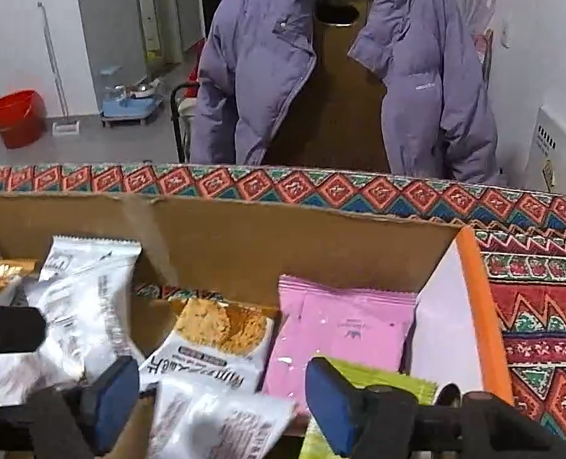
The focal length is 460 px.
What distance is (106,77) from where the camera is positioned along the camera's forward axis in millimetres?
2528

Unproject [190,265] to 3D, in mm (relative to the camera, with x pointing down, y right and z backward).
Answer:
(21, -53, -263)

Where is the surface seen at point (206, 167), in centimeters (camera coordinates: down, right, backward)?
(-5.7, -6.9, -41.5)

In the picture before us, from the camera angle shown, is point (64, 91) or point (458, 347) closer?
point (458, 347)

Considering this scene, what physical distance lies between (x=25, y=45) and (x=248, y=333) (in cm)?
278.2

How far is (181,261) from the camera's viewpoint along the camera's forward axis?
0.862 feet

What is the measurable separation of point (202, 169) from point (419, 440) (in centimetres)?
35.8

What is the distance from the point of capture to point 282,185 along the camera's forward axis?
0.391 meters

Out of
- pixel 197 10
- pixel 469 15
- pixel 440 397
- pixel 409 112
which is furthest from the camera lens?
pixel 197 10

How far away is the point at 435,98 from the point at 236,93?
43.7 centimetres

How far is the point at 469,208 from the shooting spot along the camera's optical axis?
1.188 feet

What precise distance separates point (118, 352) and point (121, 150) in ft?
7.354

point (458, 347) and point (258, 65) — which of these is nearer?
point (458, 347)

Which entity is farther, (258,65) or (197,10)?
(197,10)

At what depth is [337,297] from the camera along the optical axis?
0.242 m

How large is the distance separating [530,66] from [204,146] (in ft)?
3.208

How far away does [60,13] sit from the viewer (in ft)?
7.108

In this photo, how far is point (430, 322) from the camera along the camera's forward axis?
0.717 feet

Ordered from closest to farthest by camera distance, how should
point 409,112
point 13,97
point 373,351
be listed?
point 373,351 < point 409,112 < point 13,97

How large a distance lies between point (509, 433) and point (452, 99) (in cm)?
89.8

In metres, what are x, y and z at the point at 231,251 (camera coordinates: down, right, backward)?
(0.012, -0.028, -0.254)

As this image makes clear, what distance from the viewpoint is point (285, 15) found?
0.863m

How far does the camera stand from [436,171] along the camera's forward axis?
3.132 feet
